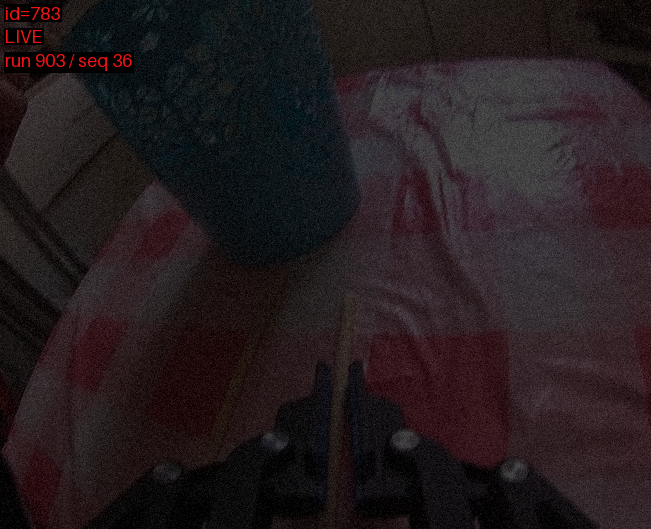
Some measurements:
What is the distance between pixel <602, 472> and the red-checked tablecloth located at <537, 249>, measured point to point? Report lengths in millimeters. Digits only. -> 100
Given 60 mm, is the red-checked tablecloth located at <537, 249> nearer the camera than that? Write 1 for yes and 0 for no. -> 0
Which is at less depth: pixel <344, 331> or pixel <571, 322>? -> pixel <571, 322>
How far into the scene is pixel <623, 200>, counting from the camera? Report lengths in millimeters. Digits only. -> 133
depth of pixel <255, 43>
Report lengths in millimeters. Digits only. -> 111
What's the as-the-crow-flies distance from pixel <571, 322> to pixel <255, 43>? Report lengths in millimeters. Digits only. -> 162
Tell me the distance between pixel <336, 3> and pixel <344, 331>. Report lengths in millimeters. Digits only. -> 1115
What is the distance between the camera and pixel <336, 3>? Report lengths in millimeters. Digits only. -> 862
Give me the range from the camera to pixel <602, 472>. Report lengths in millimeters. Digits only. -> 67
